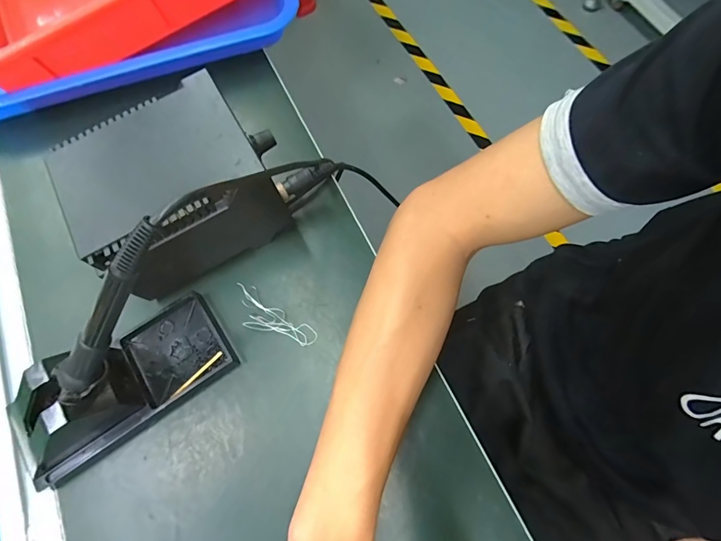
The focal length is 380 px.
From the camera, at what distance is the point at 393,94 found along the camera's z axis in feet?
4.245

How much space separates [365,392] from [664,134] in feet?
0.710

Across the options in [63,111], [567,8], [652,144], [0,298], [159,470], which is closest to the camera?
[652,144]

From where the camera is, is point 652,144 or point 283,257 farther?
point 283,257

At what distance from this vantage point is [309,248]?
34.6cm

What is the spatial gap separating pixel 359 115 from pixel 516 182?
1.140m

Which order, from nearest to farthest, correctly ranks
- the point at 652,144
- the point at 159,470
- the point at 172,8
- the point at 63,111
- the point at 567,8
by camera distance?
the point at 652,144 → the point at 159,470 → the point at 172,8 → the point at 63,111 → the point at 567,8

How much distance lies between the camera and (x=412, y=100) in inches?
50.34

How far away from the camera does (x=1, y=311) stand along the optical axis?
0.334 meters

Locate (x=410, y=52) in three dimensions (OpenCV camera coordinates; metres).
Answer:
(0.178, -0.781, 1.368)

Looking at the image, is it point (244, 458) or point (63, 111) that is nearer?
point (244, 458)

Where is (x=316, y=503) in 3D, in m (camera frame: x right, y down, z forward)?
(-0.028, 0.148, 0.243)

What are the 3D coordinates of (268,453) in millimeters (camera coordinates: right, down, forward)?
(-70, 140, 292)

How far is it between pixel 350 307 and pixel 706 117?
9.59 inches

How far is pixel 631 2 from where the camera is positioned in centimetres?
127.4

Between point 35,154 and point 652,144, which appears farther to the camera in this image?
point 35,154

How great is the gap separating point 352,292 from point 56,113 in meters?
0.385

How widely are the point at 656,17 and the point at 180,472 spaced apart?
181.2 cm

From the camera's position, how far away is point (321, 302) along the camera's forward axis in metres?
0.326

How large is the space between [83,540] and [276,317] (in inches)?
8.02

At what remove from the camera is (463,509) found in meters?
0.274

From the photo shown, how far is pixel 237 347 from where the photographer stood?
0.315 meters

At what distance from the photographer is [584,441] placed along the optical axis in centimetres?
39.9
